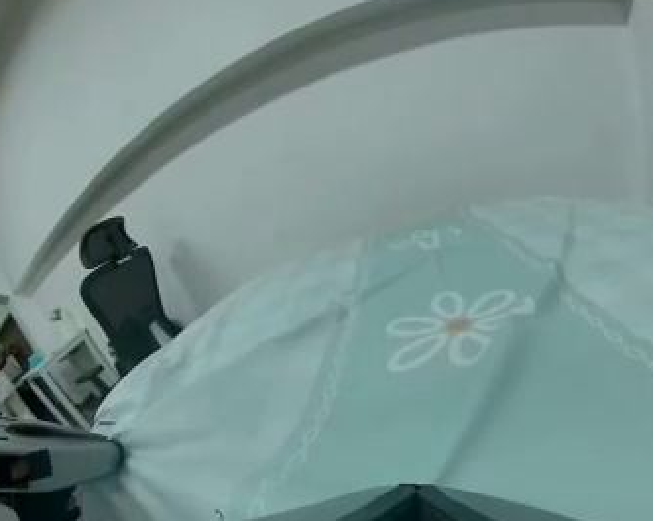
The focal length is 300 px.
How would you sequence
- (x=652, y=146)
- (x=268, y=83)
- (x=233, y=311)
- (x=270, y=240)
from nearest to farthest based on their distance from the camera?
(x=233, y=311) → (x=652, y=146) → (x=268, y=83) → (x=270, y=240)

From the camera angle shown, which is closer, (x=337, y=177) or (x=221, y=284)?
(x=337, y=177)

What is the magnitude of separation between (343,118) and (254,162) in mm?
425

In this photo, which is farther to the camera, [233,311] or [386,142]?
[386,142]

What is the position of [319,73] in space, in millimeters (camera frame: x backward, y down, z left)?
(-1136, -711, 59)

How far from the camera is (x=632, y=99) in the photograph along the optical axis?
2.305 feet

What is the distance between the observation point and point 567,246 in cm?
32.2

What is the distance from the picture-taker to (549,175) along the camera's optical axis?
36.38 inches

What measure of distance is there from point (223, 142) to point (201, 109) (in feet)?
0.618

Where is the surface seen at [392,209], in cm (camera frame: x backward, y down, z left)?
(-120.9, -21.2, -25.6)

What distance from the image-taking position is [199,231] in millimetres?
1596

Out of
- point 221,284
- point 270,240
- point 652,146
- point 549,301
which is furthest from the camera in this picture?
point 221,284

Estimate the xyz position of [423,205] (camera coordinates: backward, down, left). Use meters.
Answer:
(-1.153, -0.228, -0.370)

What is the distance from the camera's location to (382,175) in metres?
1.180

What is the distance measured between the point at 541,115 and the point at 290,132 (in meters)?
0.950

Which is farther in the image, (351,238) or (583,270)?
(351,238)

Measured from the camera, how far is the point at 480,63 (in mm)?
911

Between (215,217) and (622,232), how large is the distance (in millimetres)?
1564

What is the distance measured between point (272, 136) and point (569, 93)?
1.136 metres

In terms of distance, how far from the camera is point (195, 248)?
1652 millimetres

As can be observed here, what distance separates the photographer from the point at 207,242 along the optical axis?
1605mm

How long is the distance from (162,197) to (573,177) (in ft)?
6.179

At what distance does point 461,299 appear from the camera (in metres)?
0.304
